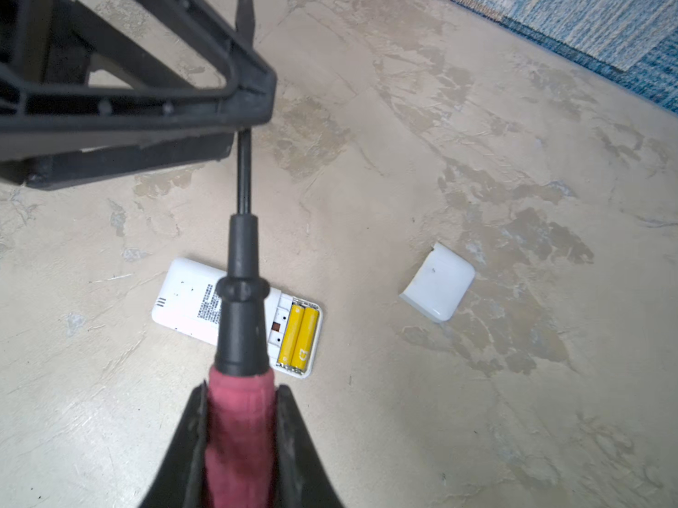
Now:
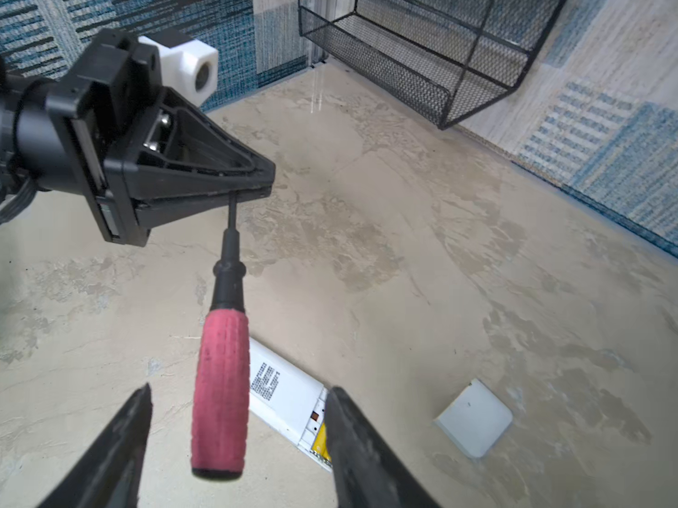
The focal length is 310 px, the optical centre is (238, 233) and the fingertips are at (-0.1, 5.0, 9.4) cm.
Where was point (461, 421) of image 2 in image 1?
[426, 289]
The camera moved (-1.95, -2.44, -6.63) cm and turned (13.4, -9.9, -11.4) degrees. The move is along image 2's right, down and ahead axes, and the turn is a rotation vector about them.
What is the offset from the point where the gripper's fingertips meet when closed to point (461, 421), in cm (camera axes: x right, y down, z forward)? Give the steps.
Match in image 1: (426, 289)
Lens distortion: small
With the camera's turn undone = (426, 289) rotated by (-13.4, 9.9, 11.4) degrees = (505, 435)
Disparity in x = 505 - 461 = 44 px
Pixels from centre = 505 - 238 = 267 px
Depth = (focal length · move right - pixels from centre · move ahead) / disparity = (310 · (-1.95) - 267 · (-6.63)) / 44 = (-604.5 - (-1770.21)) / 44 = 1165.71 / 44 = 26.5 cm
Right of the camera ≈ 19.0 cm
Down from the camera ≈ 15.0 cm
Offset = (right, down, depth) - fingertips = (19.0, 15.0, 26.5) - (-0.1, 5.0, 9.4) = (19.1, 10.0, 17.1) cm
If I closed now, would that point be between the fingertips? no
